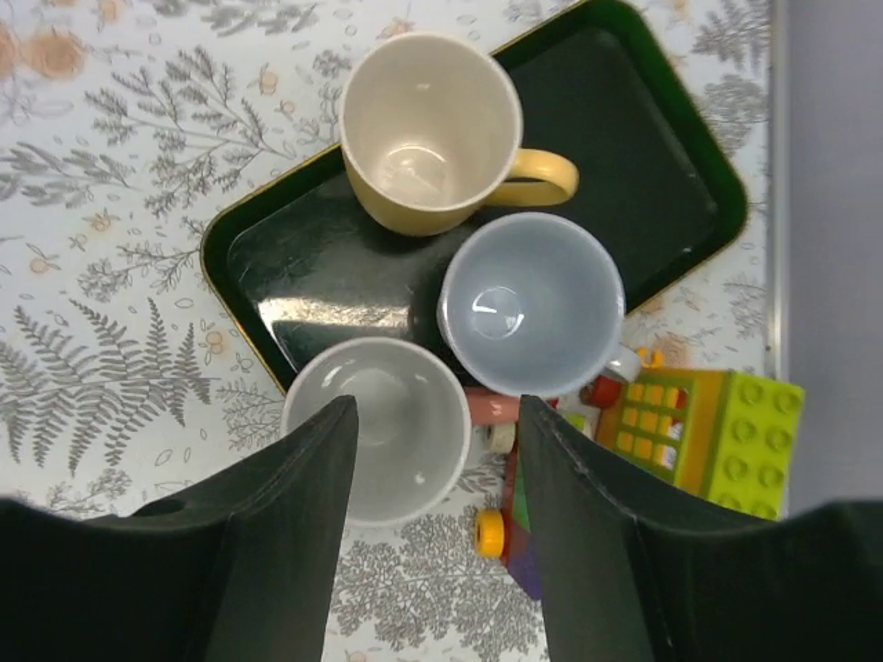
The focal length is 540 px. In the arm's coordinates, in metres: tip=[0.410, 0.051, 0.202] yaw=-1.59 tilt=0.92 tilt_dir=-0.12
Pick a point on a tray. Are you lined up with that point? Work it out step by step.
Tray: at (308, 275)
Spot straight below the gripper: (401, 381)
Offset right in the image ≈ -0.056 m
Offset up in the image ≈ 0.063 m
Image right, in the arm's axes = (cos(yaw), sin(yaw)) = (cos(-1.59), sin(-1.59)) = (-0.019, -1.000)
Image up, in the arm's axes = (-sin(yaw), cos(yaw)) = (1.000, -0.019)
Move = offset right × image right + offset up × image up = -0.056 × (-0.019, -1.000) + 0.063 × (1.000, -0.019) = (0.064, 0.055) m
Goal = tip + move = (0.410, 0.051) + (0.064, 0.055) = (0.474, 0.106) m
Distance to move = √(0.064² + 0.055²) = 0.084 m
Lined up (within 0.02 m)? 0.084 ≥ 0.02, so no
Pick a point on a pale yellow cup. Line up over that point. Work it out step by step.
Pale yellow cup: at (431, 106)
Spot straight below the gripper: (401, 381)
Offset right in the image ≈ 0.011 m
Offset up in the image ≈ 0.143 m
Image right, in the arm's axes = (cos(yaw), sin(yaw)) = (cos(-1.59), sin(-1.59)) = (-0.019, -1.000)
Image up, in the arm's axes = (-sin(yaw), cos(yaw)) = (1.000, -0.019)
Move = offset right × image right + offset up × image up = 0.011 × (-0.019, -1.000) + 0.143 × (1.000, -0.019) = (0.143, -0.014) m
Goal = tip + move = (0.410, 0.051) + (0.143, -0.014) = (0.553, 0.037) m
Distance to move = √(0.143² + (-0.014)²) = 0.144 m
Already lined up (within 0.02 m)? 0.144 ≥ 0.02, so no
